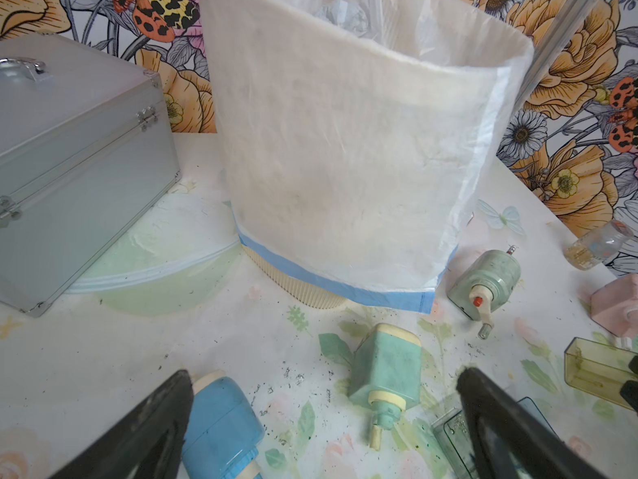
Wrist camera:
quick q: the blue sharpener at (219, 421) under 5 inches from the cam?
Nope.
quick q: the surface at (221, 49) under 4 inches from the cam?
Nope.
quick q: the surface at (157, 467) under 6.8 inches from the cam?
Yep.
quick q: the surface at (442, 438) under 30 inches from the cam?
Yep.
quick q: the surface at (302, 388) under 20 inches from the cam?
Yep.
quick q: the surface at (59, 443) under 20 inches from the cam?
Yep.
